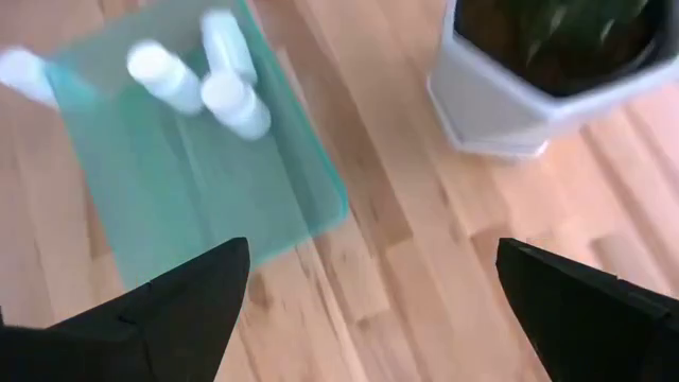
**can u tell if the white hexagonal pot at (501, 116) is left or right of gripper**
Right, I think.

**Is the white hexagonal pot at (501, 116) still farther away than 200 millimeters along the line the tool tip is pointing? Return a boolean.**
False

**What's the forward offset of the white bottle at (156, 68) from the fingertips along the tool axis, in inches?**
That'd be 8.3 inches.

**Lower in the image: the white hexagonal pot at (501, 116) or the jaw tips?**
In the image, the jaw tips appear lower than the white hexagonal pot at (501, 116).

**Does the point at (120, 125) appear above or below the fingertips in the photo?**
In the photo, the point at (120, 125) is above the fingertips.

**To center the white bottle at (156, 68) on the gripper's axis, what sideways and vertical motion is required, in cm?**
The gripper should go 17.2 centimeters left and 5.1 centimeters up.

